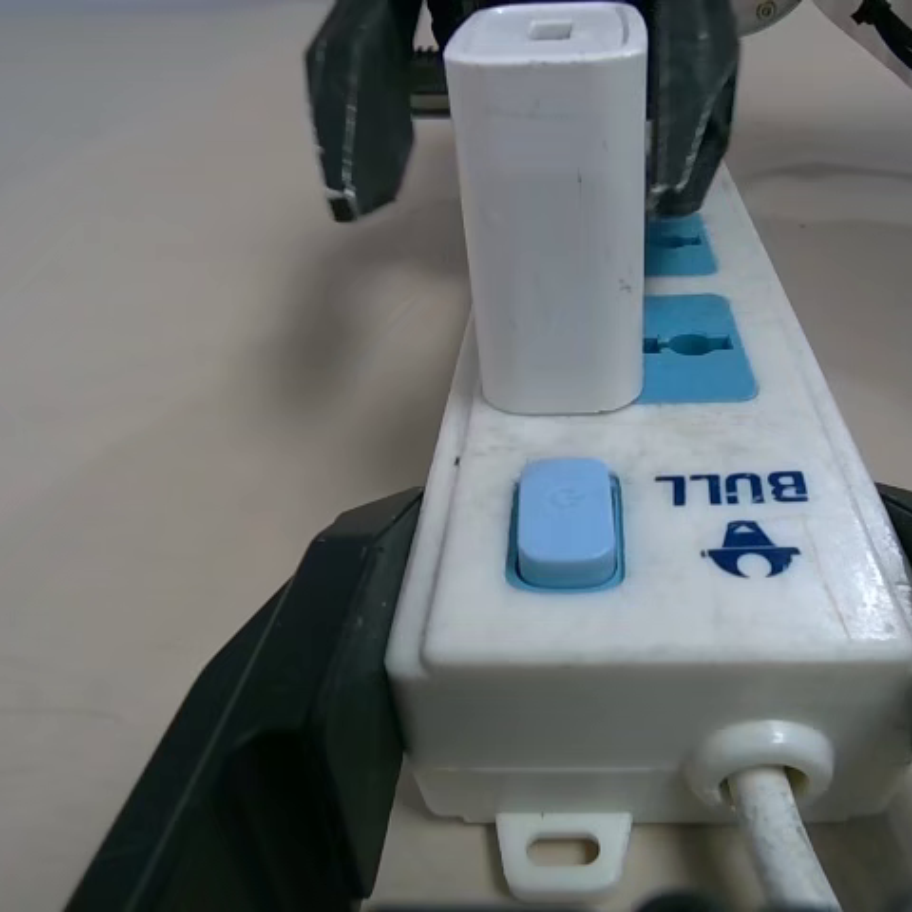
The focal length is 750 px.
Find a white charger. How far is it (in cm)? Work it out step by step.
Location: (548, 211)
Edge pixels: (462, 209), (645, 209)
Span in the image = 645 - 462 = 183 px
Real span ~ 2.1 cm
Depth = focal length * real span / span in the image = 750 * 2.1 / 183 = 8.6 cm
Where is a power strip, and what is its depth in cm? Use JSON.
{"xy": [819, 608], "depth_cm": 7.6}
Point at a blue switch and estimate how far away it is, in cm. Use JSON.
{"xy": [567, 529], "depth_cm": 8.1}
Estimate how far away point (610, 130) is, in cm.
8.0
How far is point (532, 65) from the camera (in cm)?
7.7
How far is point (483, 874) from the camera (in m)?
0.091
